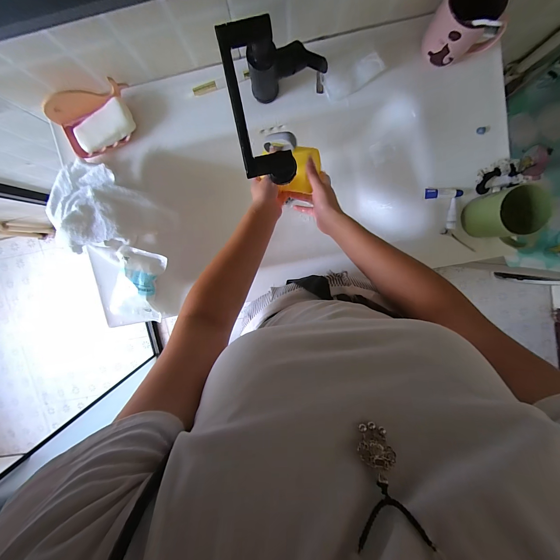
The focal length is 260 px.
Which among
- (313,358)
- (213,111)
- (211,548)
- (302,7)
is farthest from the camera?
(213,111)

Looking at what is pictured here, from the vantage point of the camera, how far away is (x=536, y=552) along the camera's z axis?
100 millimetres

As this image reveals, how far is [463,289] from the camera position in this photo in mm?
1381

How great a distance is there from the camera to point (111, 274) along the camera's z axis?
21.91 inches

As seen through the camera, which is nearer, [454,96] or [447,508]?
[447,508]

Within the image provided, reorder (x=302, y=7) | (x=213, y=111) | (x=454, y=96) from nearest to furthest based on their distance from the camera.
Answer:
(x=302, y=7) < (x=454, y=96) < (x=213, y=111)

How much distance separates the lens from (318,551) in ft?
0.359

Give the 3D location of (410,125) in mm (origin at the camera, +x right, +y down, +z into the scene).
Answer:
(264, -312, 521)

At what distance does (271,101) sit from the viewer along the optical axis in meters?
0.519

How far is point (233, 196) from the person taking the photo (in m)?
0.699

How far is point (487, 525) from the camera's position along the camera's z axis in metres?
0.107

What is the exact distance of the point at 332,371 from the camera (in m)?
0.178

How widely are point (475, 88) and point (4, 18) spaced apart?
2.429 feet

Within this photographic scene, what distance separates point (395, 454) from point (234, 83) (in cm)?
45.2

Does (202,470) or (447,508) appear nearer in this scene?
(447,508)

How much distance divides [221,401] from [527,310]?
178.5 cm

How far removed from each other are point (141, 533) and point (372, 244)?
15.40 inches

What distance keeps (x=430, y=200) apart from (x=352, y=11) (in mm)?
358

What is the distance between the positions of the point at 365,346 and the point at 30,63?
660mm

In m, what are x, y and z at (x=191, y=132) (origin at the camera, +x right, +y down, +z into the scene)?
(-0.196, -0.327, 0.572)

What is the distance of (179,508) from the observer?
0.404ft

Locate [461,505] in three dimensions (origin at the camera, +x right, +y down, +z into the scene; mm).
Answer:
(80, 99, 113)

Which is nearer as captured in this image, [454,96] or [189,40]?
[189,40]
